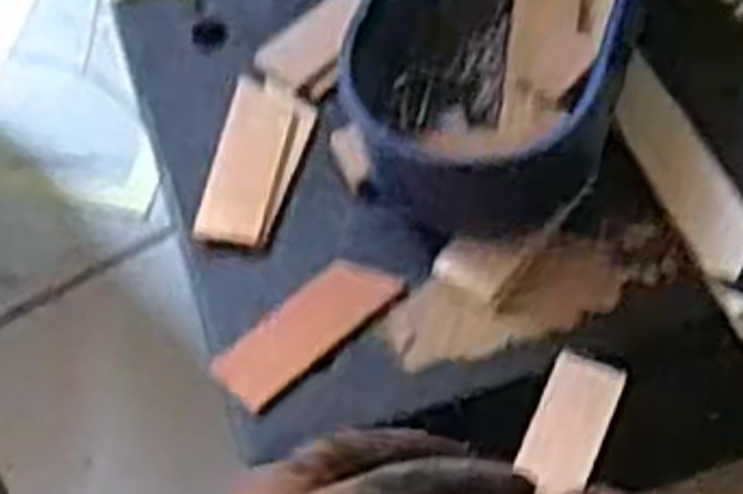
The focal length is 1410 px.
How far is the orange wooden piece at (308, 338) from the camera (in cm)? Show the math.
Edges: (228, 394), (380, 270)
Real span ~ 6.2 cm
Apparent span = sqrt((380 - 228)**2 + (394 - 270)**2) = 196 px
Distance from the camera = focal length * real span / apparent span = 1410 * 6.2 / 196 = 44.6 cm
